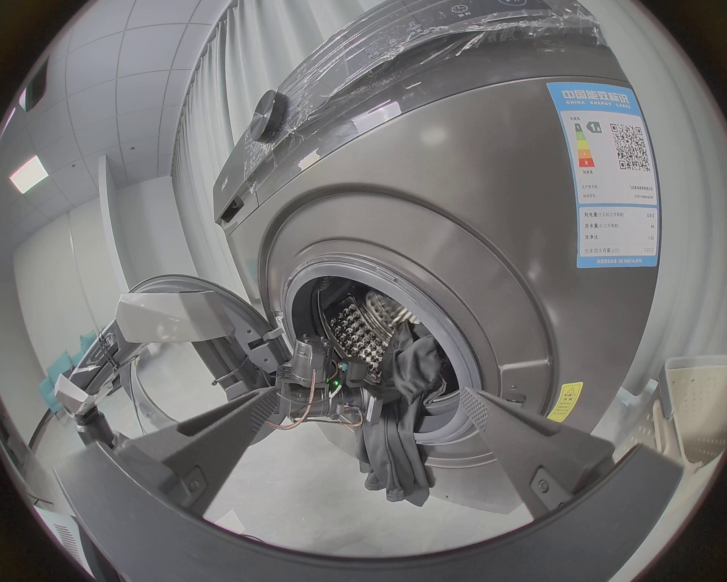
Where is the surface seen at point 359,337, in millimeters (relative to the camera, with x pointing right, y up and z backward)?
(-14, -146, -603)

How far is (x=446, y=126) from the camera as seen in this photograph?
0.092 meters

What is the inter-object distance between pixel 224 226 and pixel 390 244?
0.366 meters

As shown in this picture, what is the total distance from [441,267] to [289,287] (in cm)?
21.5

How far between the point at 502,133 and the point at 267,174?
0.228 meters

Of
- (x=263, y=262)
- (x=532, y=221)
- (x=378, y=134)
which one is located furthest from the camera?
(x=263, y=262)

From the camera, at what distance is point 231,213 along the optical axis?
0.971 feet

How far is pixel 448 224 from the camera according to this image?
4.87 inches

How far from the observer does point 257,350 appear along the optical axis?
1.111 feet

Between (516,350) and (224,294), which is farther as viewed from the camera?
(224,294)

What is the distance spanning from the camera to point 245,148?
0.206m

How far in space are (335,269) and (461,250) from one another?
0.125 meters

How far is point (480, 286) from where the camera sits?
0.429 ft

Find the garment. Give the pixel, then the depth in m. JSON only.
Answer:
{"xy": [406, 425], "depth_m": 0.284}

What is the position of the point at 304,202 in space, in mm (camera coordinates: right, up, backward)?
(-61, 92, -190)

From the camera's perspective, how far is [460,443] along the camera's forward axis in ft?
0.681

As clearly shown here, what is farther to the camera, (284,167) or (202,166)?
(202,166)

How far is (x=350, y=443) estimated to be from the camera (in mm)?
450
